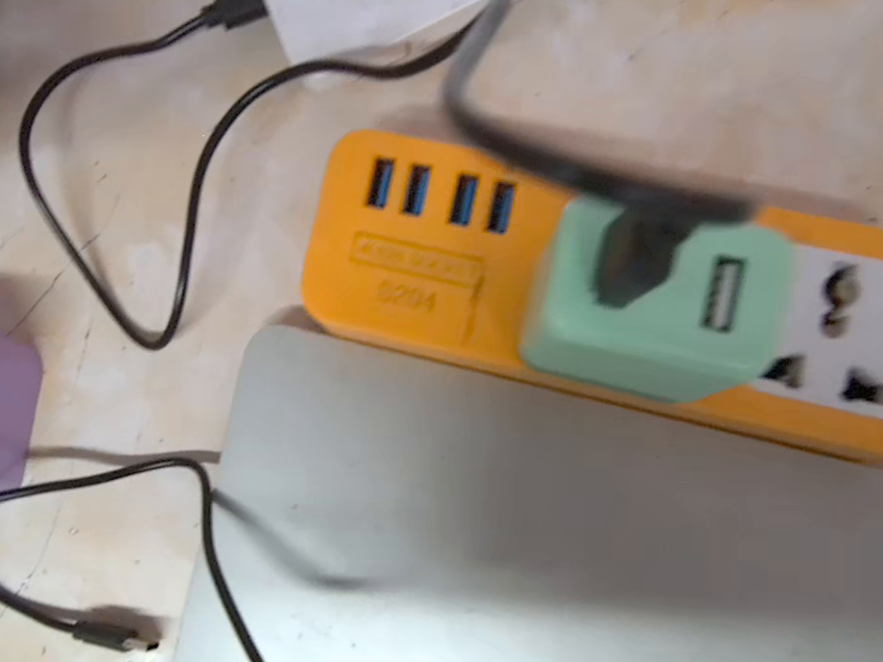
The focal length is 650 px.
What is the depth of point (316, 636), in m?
0.180
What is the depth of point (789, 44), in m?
0.191
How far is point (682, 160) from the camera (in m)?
0.192
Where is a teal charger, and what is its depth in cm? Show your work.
Position in the image: (691, 338)
Edges: (535, 277), (782, 328)
Apparent size = sqrt((782 - 535)**2 + (328 - 277)**2) = 252 px
Physical size ~ 4.3 cm
Distance from the camera = focal length * physical size / apparent size = 650 * 4.3 / 252 = 11.1 cm
